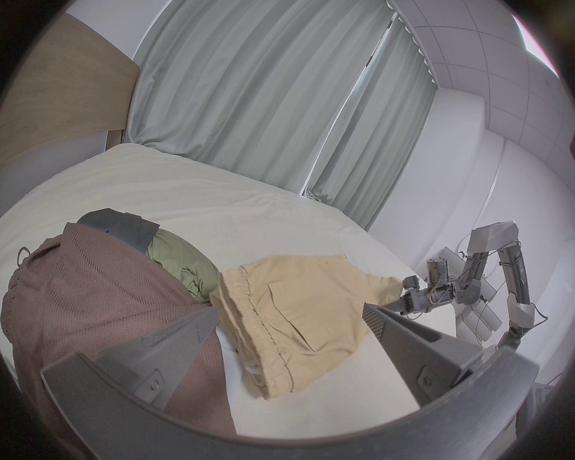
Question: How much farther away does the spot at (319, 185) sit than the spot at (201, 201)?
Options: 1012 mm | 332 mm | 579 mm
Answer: 1012 mm

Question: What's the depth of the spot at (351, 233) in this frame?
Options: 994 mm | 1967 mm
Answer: 994 mm

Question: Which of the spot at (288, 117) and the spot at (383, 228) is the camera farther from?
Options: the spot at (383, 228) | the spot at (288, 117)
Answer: the spot at (383, 228)

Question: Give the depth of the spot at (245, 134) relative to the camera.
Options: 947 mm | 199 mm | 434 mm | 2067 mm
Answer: 947 mm

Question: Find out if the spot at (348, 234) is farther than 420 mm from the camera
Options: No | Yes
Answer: Yes

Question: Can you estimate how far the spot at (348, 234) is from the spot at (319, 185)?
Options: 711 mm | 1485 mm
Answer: 711 mm

